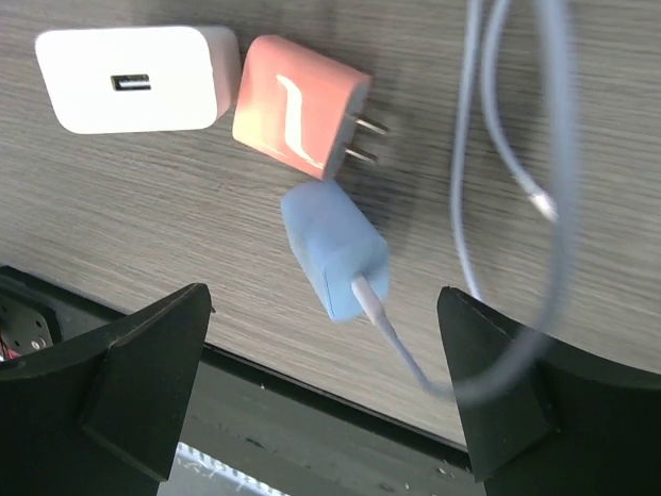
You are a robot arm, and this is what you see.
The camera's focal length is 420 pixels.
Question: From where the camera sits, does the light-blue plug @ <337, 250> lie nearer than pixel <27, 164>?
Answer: yes

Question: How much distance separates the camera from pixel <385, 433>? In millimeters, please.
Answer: around 256 millimeters

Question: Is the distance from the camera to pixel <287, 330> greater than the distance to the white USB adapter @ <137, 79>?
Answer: yes

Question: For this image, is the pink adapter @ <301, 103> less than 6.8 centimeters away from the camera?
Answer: no

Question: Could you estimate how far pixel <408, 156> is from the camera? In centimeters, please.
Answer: around 17.2 centimeters

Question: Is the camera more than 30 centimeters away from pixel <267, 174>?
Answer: no

